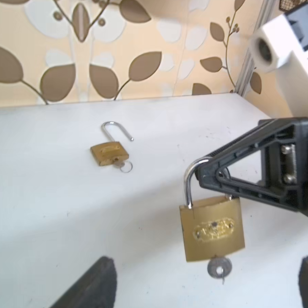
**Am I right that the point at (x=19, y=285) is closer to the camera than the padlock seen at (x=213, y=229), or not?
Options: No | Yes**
No

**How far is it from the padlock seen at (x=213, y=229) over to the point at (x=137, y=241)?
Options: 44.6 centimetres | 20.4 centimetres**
20.4 centimetres

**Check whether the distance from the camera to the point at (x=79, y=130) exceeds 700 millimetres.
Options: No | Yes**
No

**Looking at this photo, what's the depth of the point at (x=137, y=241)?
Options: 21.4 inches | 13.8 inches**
13.8 inches

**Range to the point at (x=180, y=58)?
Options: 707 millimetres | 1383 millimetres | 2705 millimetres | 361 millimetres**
707 millimetres

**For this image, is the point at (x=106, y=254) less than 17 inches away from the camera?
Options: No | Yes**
Yes

